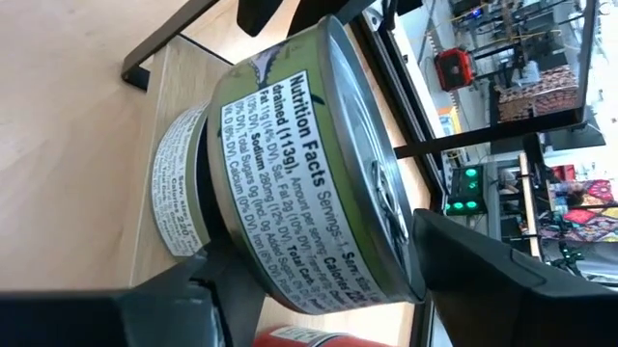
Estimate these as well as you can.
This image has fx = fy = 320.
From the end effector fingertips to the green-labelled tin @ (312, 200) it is 1.5 inches.
